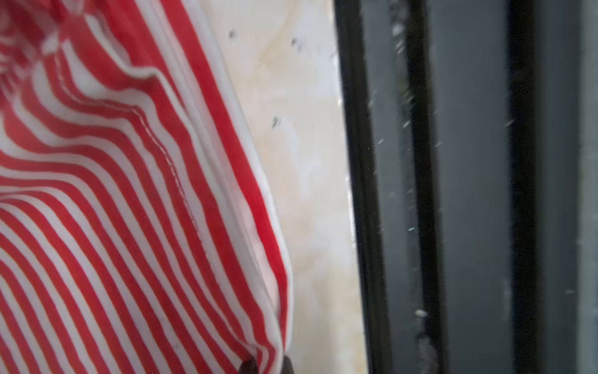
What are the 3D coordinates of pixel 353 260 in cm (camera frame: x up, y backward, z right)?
(-2.3, -10.3, 1.8)

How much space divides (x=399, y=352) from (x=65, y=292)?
0.117 metres

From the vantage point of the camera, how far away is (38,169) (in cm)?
8.6

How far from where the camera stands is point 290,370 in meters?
0.083

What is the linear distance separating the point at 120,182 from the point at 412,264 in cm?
9.7

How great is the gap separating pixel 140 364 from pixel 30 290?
46mm

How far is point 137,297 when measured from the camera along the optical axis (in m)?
0.096

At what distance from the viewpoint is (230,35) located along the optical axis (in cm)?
9.4

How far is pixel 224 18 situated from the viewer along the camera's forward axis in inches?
3.69

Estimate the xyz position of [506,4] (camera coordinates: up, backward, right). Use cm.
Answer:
(4.6, -9.6, 5.6)

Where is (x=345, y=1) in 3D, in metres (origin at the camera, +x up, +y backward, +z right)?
(0.050, -0.095, 0.013)

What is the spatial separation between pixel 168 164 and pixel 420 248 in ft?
0.273

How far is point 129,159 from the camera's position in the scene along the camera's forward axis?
8.9cm

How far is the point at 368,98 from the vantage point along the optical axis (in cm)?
9.8

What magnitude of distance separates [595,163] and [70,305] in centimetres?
17.0

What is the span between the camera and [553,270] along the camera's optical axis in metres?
0.103

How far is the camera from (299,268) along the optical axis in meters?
0.103
